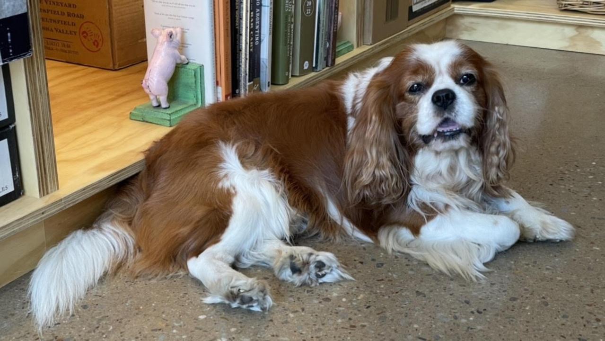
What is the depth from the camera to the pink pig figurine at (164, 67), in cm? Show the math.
Opposite edges: (173, 27), (158, 106)
True size parallel to the image plane ≈ 25.2 cm
Apparent size = sqrt((173 - 158)^2 + (106 - 27)^2) = 80 px
Focal length ≈ 770 px
Distance from the camera = focal length * true size / apparent size = 770 * 25.2 / 80 = 242.6 cm
